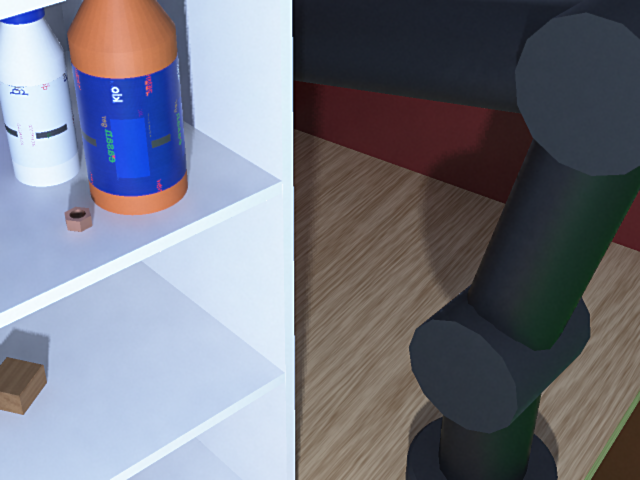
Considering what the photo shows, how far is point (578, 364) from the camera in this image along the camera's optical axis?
1.115 meters

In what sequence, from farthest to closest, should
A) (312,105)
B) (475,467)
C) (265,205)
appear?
(312,105) → (475,467) → (265,205)

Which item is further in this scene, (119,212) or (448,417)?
(448,417)

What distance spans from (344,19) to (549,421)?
0.489m

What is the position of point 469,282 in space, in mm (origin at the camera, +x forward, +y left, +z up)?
(1233, -182, -52)

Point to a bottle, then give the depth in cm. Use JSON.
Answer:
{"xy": [36, 101], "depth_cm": 66.6}

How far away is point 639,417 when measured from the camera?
4.654 ft

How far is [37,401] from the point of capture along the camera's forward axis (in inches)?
31.11

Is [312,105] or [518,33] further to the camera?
[312,105]

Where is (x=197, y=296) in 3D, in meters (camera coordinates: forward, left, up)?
(0.883, 0.107, -0.049)

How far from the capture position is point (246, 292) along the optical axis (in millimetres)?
814

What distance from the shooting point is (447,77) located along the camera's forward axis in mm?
732

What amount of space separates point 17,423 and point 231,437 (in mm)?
233

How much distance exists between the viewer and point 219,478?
0.966 meters

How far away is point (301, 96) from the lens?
1497 millimetres

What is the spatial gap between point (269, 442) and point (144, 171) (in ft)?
1.081

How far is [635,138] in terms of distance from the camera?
0.621 meters

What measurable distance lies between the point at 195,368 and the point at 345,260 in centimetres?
47.1
